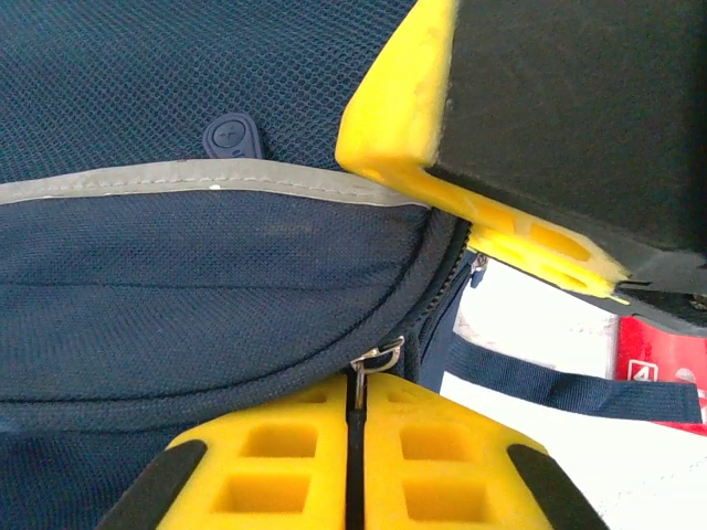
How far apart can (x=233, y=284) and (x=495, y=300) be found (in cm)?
23.0

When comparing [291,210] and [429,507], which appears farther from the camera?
[291,210]

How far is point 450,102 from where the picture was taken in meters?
0.06

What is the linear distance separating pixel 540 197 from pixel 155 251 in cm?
7.0

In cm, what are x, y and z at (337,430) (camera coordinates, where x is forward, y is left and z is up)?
(6.8, 0.2, -2.6)

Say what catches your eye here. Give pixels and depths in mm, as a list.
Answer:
- backpack (165, 298): 85 mm
- red packet (663, 349): 277 mm

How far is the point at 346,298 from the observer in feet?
0.26

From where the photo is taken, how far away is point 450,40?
2.53 inches

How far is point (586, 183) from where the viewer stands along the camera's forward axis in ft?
0.17

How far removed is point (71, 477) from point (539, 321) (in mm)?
263

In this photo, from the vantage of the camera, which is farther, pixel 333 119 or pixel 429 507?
pixel 333 119

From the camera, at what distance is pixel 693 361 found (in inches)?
10.90

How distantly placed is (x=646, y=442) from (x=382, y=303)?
27.9 centimetres

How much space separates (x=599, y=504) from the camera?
25.3 centimetres

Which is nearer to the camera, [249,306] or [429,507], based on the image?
[429,507]

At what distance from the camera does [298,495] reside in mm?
56

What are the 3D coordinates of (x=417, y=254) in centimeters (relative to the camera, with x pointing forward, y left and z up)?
(8.0, -1.2, 0.2)

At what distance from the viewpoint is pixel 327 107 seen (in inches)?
3.40
